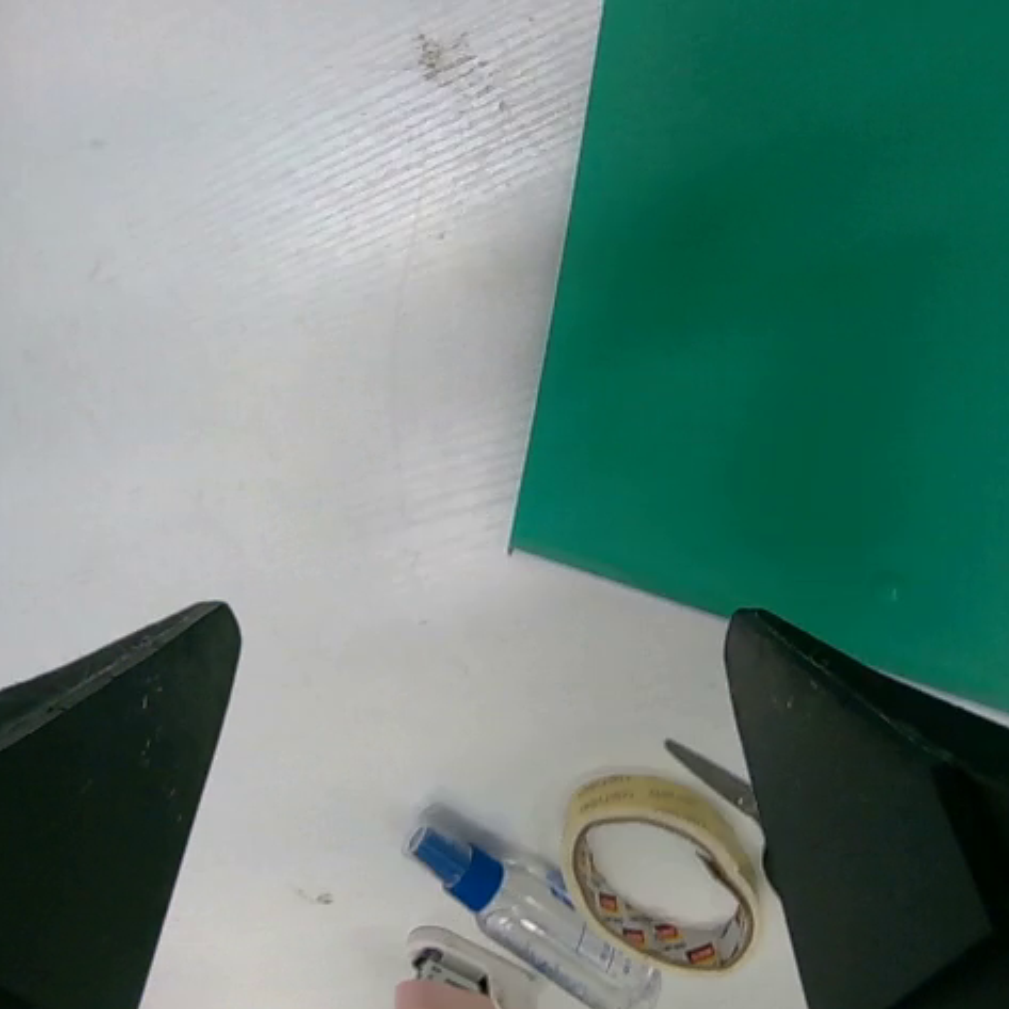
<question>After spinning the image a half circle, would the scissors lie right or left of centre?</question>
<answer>left</answer>
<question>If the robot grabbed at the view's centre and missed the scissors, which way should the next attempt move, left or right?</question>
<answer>right</answer>
